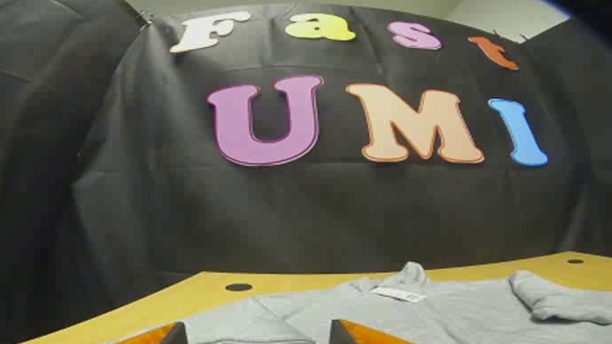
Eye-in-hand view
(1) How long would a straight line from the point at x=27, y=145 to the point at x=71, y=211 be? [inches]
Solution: 9.9
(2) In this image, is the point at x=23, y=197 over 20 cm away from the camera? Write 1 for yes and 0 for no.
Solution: 1
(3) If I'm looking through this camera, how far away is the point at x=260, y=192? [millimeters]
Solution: 631
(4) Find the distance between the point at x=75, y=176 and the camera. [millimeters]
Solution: 574
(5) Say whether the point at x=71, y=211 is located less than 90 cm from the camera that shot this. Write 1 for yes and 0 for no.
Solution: 1
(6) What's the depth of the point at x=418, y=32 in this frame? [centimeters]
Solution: 80.0
